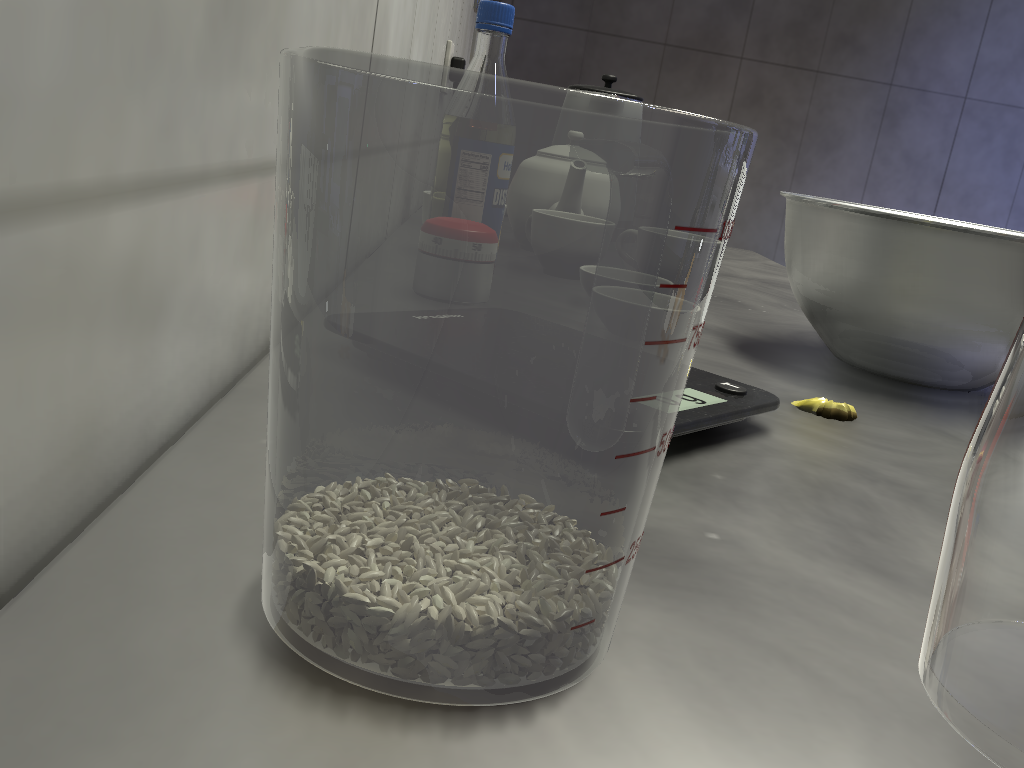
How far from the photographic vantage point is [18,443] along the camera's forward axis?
24.8 centimetres

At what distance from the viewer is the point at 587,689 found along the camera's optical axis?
0.831 feet

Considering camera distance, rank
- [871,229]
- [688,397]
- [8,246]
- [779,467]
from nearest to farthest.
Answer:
[8,246] → [779,467] → [688,397] → [871,229]

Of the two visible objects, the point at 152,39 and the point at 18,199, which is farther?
the point at 152,39

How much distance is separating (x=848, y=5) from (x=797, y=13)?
0.639 ft

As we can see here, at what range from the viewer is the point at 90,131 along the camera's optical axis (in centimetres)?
26.2

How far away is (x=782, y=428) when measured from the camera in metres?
0.551

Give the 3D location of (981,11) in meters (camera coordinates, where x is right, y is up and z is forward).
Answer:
(1.792, 1.422, 3.706)

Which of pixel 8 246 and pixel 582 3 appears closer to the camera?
pixel 8 246

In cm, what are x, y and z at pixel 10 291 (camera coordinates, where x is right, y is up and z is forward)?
(-11.9, 2.2, 23.1)

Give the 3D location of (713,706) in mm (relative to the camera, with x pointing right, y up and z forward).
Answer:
(53, -85, 256)

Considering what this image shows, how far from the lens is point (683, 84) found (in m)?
3.762

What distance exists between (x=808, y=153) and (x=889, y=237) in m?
3.384

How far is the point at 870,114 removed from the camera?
3798 millimetres

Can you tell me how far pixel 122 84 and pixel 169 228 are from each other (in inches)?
2.74

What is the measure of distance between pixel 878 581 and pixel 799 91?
12.319 feet

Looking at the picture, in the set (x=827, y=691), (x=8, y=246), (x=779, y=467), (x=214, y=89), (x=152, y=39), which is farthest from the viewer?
(x=779, y=467)

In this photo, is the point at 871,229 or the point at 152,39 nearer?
the point at 152,39

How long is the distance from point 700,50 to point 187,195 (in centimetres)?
368.4

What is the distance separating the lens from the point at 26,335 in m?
0.243

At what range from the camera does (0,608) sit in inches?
9.96

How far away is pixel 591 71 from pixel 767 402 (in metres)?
3.444

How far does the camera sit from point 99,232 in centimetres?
27.9
